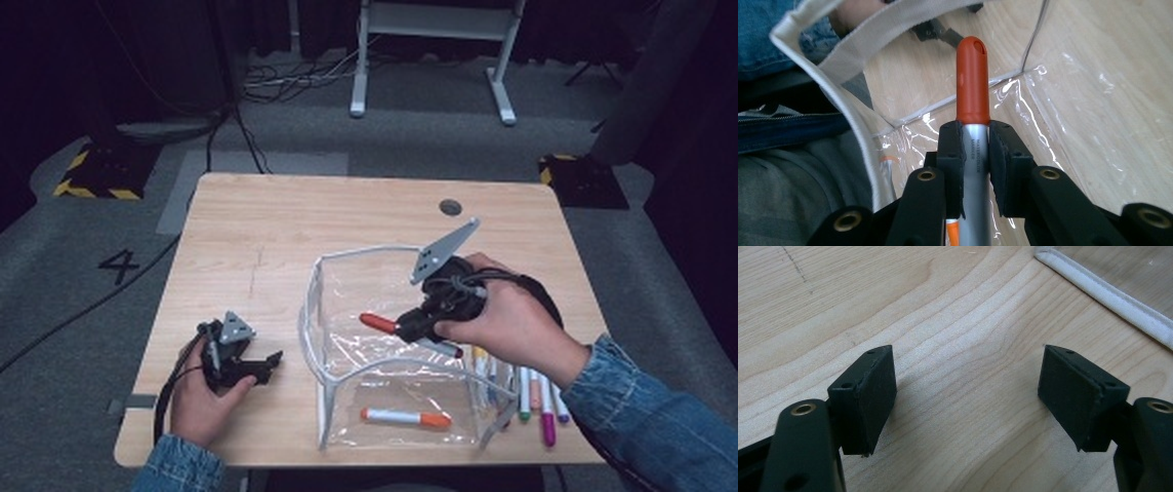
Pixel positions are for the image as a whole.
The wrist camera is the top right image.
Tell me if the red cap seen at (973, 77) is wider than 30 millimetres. No.
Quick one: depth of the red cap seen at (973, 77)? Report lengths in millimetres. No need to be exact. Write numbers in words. One hundred twenty-five millimetres.
